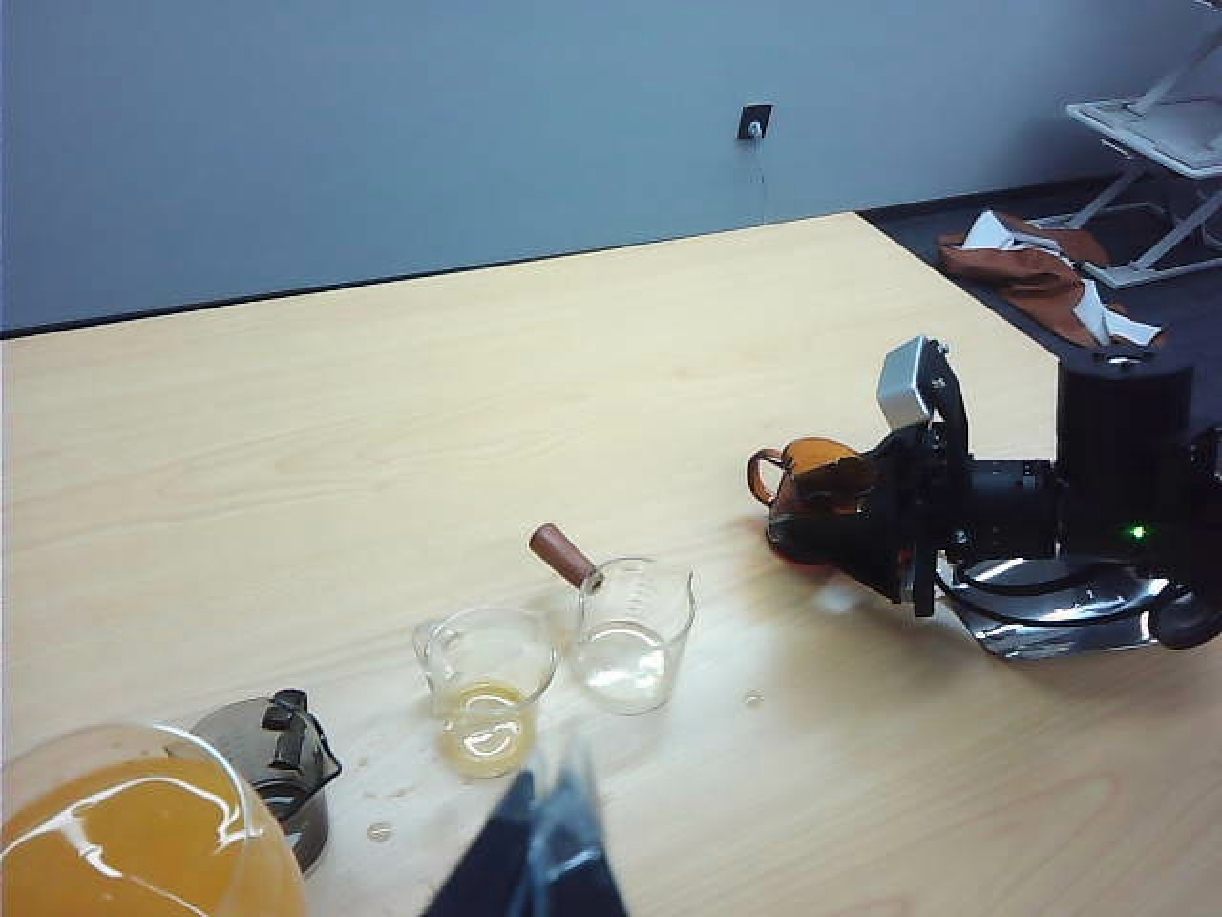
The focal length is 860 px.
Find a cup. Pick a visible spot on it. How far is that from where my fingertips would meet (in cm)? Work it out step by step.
Where the fingertips would meet: pixel (542, 808), depth ≈ 9.5 cm
Cup: pixel (485, 658), depth ≈ 46.8 cm
Forward = object depth - fingertip depth = 46.8 - 9.5 = 37.3 cm
Right of the fingertips ≈ -6.7 cm
Down from the fingertips ≈ 6.9 cm
Straight-line distance = √(forward² + right² + down²) = √(37.3² + (-6.7)² + 6.9²) = 38.5 cm
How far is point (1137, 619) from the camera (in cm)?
52.0
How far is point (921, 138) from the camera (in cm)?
262.0
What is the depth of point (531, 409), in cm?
62.9
